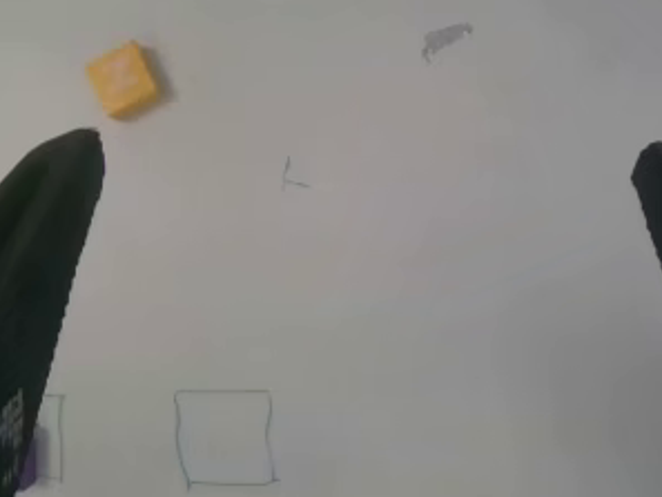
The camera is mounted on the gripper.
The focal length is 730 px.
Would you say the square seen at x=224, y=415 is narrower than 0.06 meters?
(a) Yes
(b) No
(a) Yes
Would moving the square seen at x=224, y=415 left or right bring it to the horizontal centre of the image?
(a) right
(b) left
(a) right
